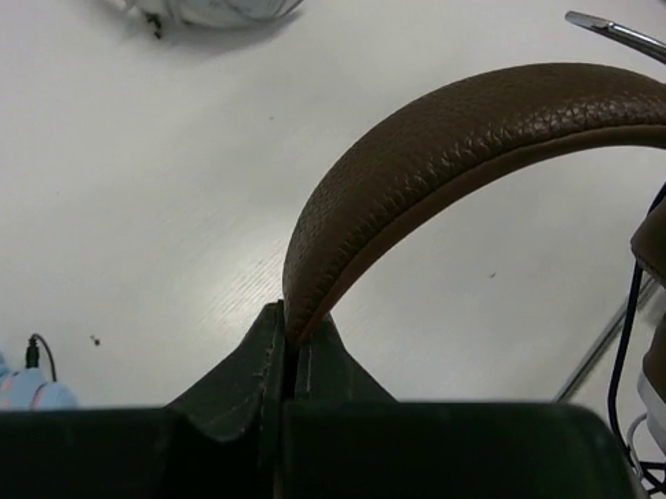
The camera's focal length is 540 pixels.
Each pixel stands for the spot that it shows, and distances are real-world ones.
Straight-line distance, the spot at pixel (236, 200) to the spot at pixel (200, 410): 391mm.
Straight-line distance, the spot at pixel (276, 150) to the spot at pixel (147, 177): 113mm.
Straight-line distance, the spot at pixel (139, 26) to the spot at pixel (389, 63): 237mm.
The spot at pixel (200, 410) sits 77mm from the camera.
Comparing the spot at pixel (657, 74) with the spot at pixel (276, 150), the object at greater depth is the spot at pixel (657, 74).
The spot at pixel (389, 63) appears at a camera distance of 529mm.
The camera is separated from the spot at pixel (139, 26) by 477mm.
The distance between the lens and the spot at pixel (147, 177) is 445mm.
